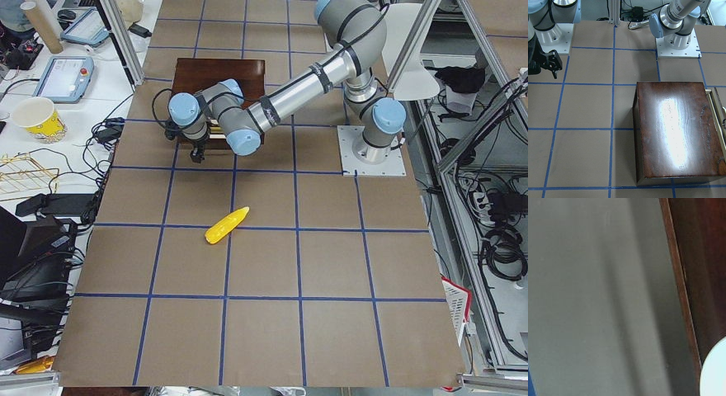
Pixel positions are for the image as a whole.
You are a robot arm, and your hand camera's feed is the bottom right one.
Q1. Tell me the distance between the camera and the surface at (x=661, y=293). Reply in plain English.
A1. Somewhere near 29.2 centimeters.

Q2. Between the surface at (x=721, y=353) and the surface at (x=655, y=305), what's closest to the camera? Reply in plain English.
A2. The surface at (x=721, y=353) is nearer the lens.

Q3. Say the depth of the surface at (x=575, y=384). Reply in plain English.
A3. About 27.0 centimeters.

